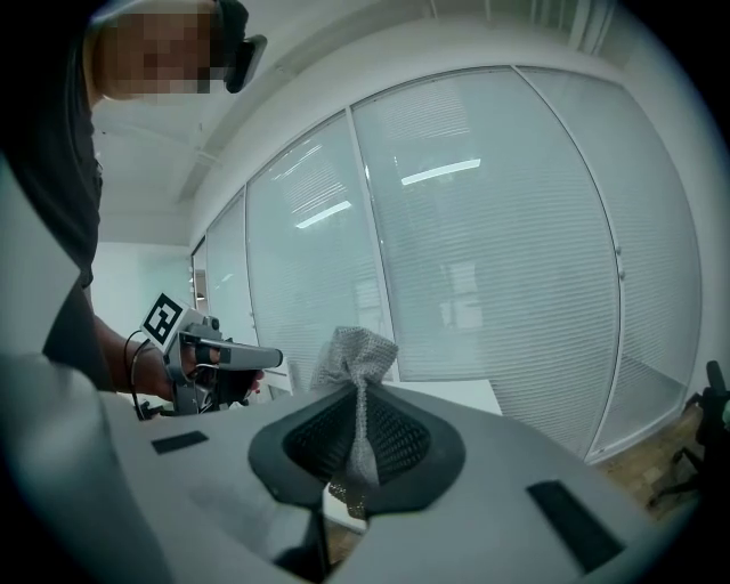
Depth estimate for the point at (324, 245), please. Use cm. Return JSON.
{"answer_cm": 86.4}
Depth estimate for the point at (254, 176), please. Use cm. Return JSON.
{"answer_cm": 112.5}
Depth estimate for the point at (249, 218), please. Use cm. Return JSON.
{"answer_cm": 116.0}
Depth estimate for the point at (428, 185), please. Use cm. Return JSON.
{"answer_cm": 63.5}
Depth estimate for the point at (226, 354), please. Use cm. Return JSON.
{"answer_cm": 16.1}
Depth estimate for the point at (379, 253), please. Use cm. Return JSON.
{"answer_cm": 74.2}
